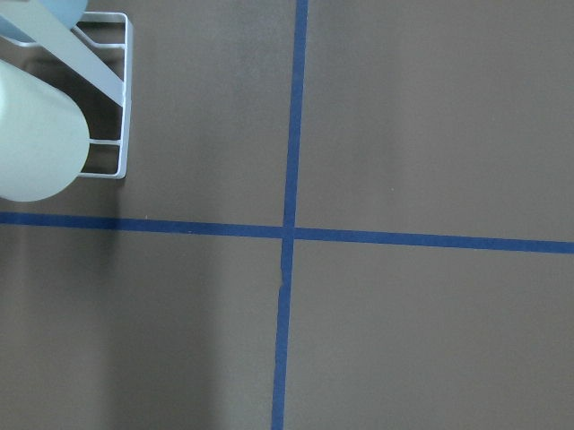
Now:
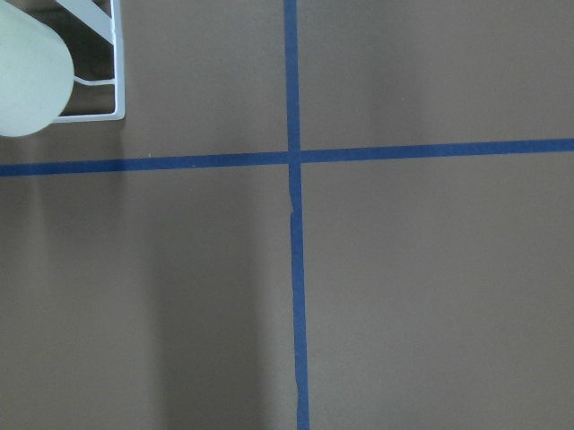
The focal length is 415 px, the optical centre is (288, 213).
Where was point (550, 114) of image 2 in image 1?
[520, 216]
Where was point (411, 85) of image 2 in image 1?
[401, 177]
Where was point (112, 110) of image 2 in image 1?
[115, 171]
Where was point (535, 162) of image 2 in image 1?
[505, 259]
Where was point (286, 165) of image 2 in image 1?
[280, 239]
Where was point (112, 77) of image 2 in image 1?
[118, 138]
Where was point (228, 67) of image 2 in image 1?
[232, 141]
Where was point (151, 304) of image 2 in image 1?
[131, 365]
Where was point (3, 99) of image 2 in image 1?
[21, 175]
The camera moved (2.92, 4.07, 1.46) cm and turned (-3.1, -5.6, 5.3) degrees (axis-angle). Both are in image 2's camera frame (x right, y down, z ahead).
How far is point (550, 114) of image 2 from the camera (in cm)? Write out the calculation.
Same point in image 1: (520, 216)
Lens distortion: small
Corrected for the turn = (520, 216) rotated by (3.1, 5.6, -5.3) degrees = (575, 168)
Shift in y = 168 − 114 = 54 px
Pixels from centre = 168 − 213 = -45 px
Depth = (focal length × move down − pixels from centre × move ahead) / shift = (415 × 4.07 − (-45) × 1.46) / 54 = (1689.05 − (-65.7)) / 54 = 1754.75 / 54 = 32.5 cm
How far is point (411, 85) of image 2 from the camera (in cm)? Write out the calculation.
Same point in image 1: (401, 177)
Lens distortion: small
Corrected for the turn = (401, 177) rotated by (3.1, 5.6, -5.3) degrees = (442, 140)
Shift in y = 140 − 85 = 55 px
Pixels from centre = 140 − 213 = -73 px
Depth = (focal length × move down − pixels from centre × move ahead) / shift = (415 × 4.07 − (-73) × 1.46) / 55 = (1689.05 − (-106.58)) / 55 = 1795.63 / 55 = 32.6 cm
